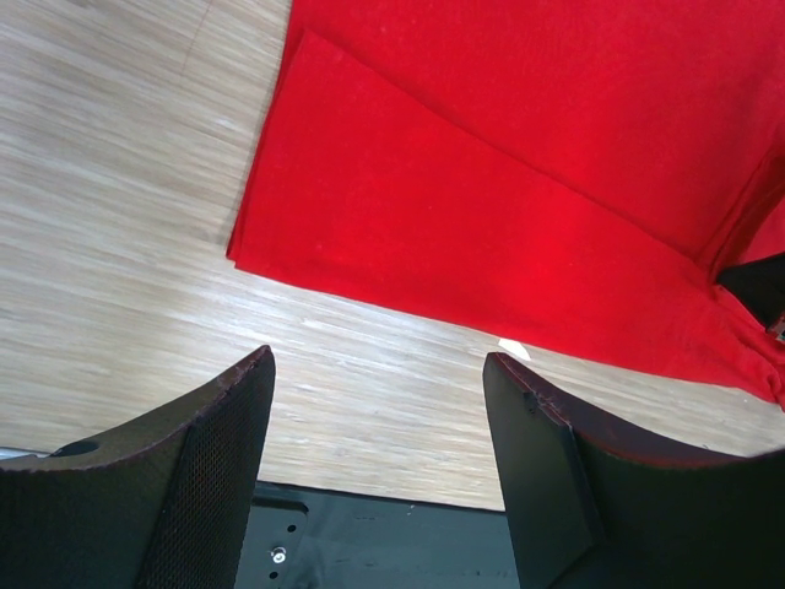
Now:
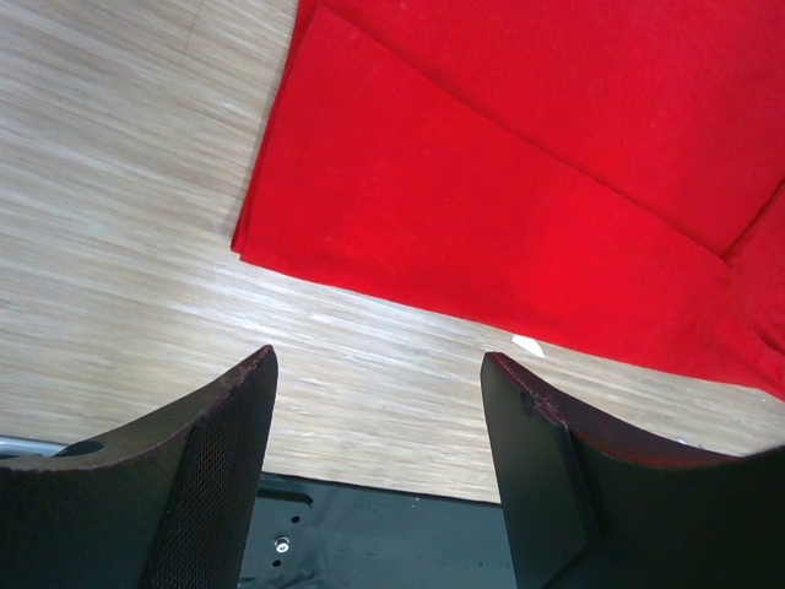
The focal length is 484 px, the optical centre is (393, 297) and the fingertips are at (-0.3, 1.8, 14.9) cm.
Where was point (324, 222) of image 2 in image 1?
[315, 231]
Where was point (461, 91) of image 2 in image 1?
[440, 107]
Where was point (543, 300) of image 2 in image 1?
[527, 303]
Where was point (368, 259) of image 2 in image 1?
[357, 266]
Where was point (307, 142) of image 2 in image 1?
[297, 156]
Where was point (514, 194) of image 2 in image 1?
[494, 202]
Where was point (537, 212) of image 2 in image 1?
[517, 220]
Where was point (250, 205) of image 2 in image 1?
[244, 215]
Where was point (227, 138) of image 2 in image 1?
[222, 152]
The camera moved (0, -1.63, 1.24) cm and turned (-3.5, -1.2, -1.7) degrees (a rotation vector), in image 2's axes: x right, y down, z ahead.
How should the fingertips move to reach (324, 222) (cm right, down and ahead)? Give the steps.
Match in image 1: (315, 231)
Lens distortion: small
Corrected for the turn = (315, 231) rotated by (3.5, 1.2, 1.7) degrees = (327, 199)
Shift in y = 199 - 222 = -23 px
Pixels from centre = 199 - 297 = -98 px
Depth = (focal length * move down - pixels from centre * move ahead) / shift = (484 * (-1.63) - (-98) * 1.24) / (-23) = (-788.92 - (-121.52)) / (-23) = -667.4 / (-23) = 29.0 cm
Right of the camera = (x - centre x) * depth / focal length = (324 - 393) * 29.0 / 484 = -4.1 cm
Down from the camera = (y - centre y) * depth / focal length = (222 - 297) * 29.0 / 484 = -4.5 cm
Offset = (right, down, depth) - fingertips = (-4.1, -4.5, 29.0) - (-0.3, 1.8, 14.9) = (-3.8, -6.3, 14.1) cm
Between the fingers? no
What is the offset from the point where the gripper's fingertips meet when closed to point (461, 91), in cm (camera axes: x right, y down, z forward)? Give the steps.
Match in image 1: (440, 107)
Lens distortion: small
Corrected for the turn = (440, 107) rotated by (3.5, 1.2, 1.7) degrees = (458, 73)
Shift in y = 73 - 91 = -18 px
Pixels from centre = 73 - 297 = -224 px
Depth = (focal length * move down - pixels from centre * move ahead) / shift = (484 * (-1.63) - (-224) * 1.24) / (-18) = (-788.92 - (-277.76)) / (-18) = -511.16 / (-18) = 28.4 cm
Right of the camera = (x - centre x) * depth / focal length = (461 - 393) * 28.4 / 484 = 4.0 cm
Down from the camera = (y - centre y) * depth / focal length = (91 - 297) * 28.4 / 484 = -12.1 cm
Offset = (right, down, depth) - fingertips = (4.0, -12.1, 28.4) - (-0.3, 1.8, 14.9) = (4.3, -13.9, 13.5) cm
Between the fingers? no
